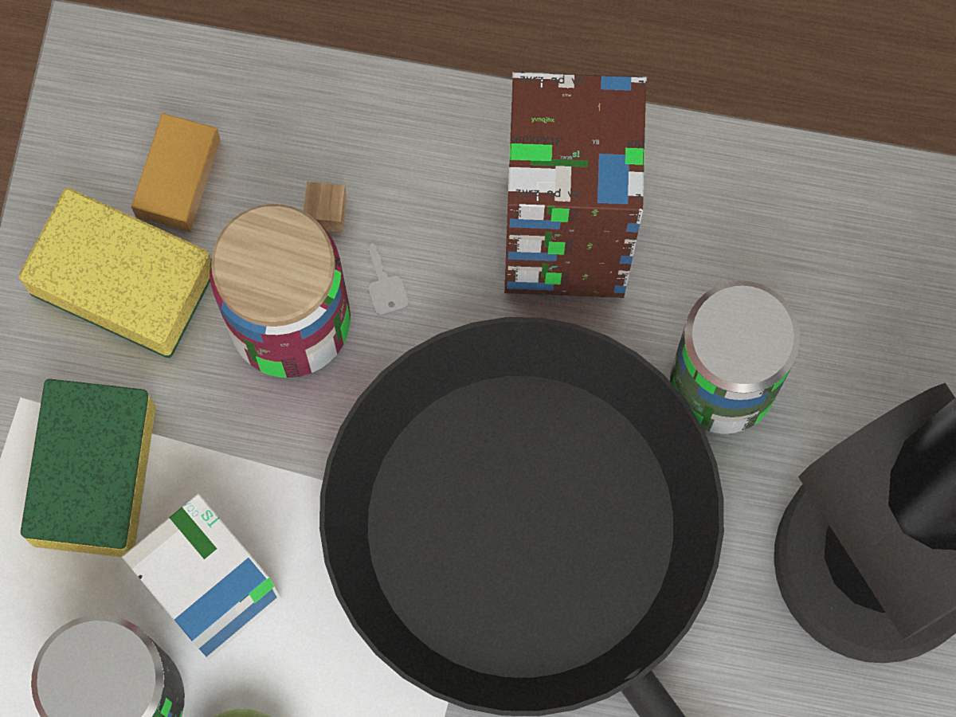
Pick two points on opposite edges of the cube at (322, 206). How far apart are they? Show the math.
Real size ~ 2.5 cm
Edge pixels: (305, 204), (345, 209)
Size in pixels = sqrt((345 - 305)**2 + (209 - 204)**2) = 40 px
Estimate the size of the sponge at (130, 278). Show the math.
Real size ~ 10.5 cm
Edge pixels: (39, 236), (196, 308)
Size in pixels = sqrt((196 - 39)**2 + (308 - 236)**2) = 173 px
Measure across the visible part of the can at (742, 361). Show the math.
Real size ~ 6.4 cm
Edge pixels: (682, 331), (783, 382)
Size in pixels = sqrt((783 - 682)**2 + (382 - 331)**2) = 113 px
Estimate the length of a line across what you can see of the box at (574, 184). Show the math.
Real size ~ 7.4 cm
Edge pixels: (508, 182), (643, 187)
Size in pixels = sqrt((643 - 508)**2 + (187 - 182)**2) = 135 px
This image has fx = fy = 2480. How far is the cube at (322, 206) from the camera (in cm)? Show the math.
Depth = focal length * real size / size in pixels = 2480 * 2.5 / 40 = 155.0 cm
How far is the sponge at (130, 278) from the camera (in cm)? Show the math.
Depth = focal length * real size / size in pixels = 2480 * 10.5 / 173 = 150.5 cm
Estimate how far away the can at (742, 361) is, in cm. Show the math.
Depth = focal length * real size / size in pixels = 2480 * 6.4 / 113 = 140.5 cm
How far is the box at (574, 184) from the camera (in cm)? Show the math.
Depth = focal length * real size / size in pixels = 2480 * 7.4 / 135 = 135.9 cm
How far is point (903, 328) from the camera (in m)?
1.541
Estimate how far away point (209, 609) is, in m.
1.407
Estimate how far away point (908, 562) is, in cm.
130.1
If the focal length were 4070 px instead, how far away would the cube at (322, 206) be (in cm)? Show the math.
Depth = focal length * real size / size in pixels = 4070 * 2.5 / 40 = 254.4 cm
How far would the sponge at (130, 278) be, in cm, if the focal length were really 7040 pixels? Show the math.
Depth = focal length * real size / size in pixels = 7040 * 10.5 / 173 = 427.3 cm
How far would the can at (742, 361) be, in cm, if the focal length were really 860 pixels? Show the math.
Depth = focal length * real size / size in pixels = 860 * 6.4 / 113 = 48.7 cm
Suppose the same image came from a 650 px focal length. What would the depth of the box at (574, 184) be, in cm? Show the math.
Depth = focal length * real size / size in pixels = 650 * 7.4 / 135 = 35.6 cm
